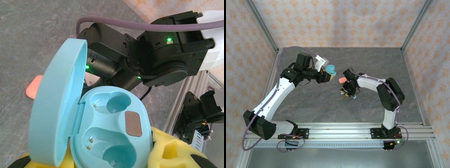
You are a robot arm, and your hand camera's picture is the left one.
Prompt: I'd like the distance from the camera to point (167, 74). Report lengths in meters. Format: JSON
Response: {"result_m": 0.180}

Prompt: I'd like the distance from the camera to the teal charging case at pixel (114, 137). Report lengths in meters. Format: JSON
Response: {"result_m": 0.074}

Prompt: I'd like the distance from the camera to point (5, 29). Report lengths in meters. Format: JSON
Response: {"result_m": 0.378}

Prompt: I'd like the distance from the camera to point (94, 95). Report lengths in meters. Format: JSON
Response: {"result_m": 0.090}

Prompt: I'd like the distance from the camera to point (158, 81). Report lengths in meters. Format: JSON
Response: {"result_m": 0.198}

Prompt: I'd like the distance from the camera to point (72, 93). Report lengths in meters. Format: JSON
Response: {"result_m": 0.085}

